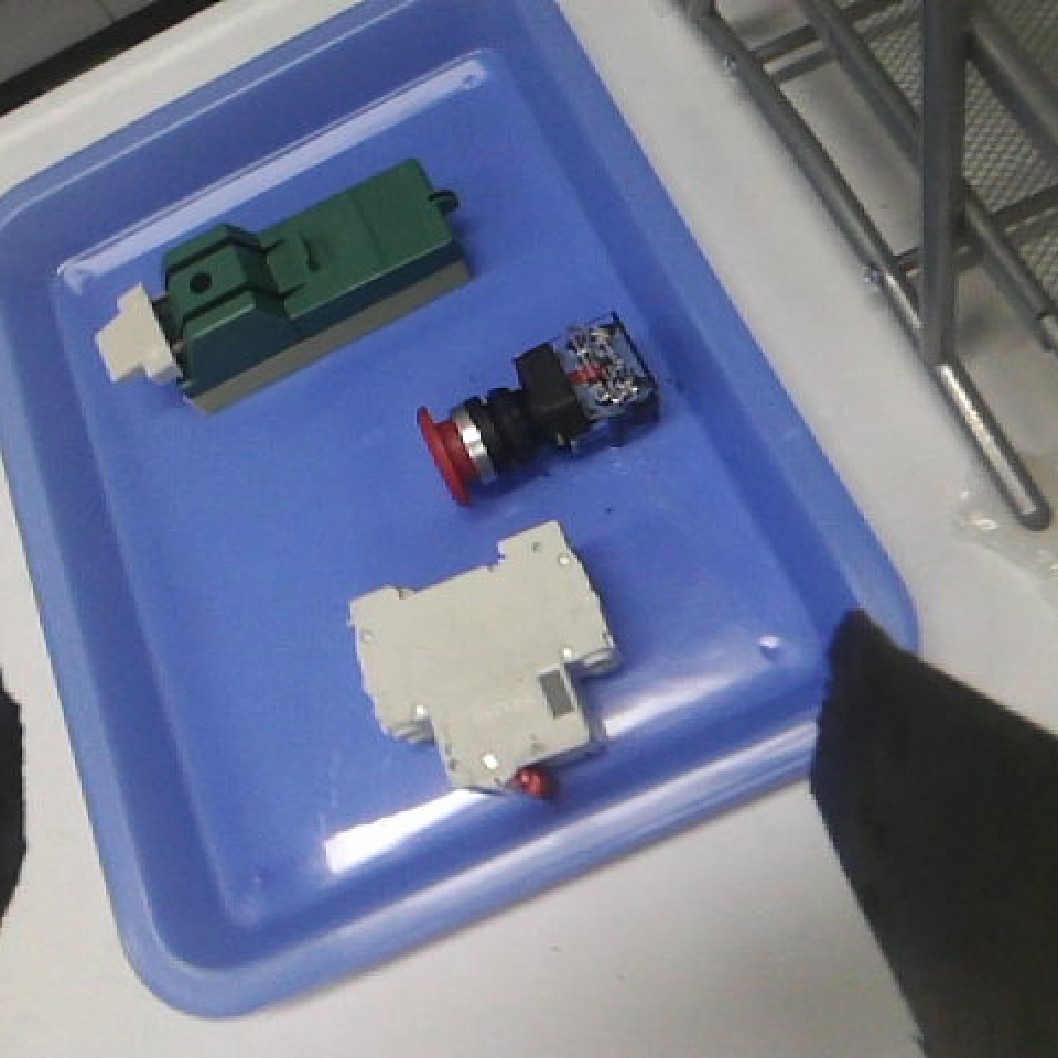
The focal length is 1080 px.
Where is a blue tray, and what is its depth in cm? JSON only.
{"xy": [287, 847], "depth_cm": 35.7}
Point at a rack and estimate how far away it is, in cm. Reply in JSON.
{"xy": [997, 93], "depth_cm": 24.8}
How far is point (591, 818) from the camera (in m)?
0.31
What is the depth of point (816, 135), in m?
0.39
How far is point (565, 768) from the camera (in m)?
0.33
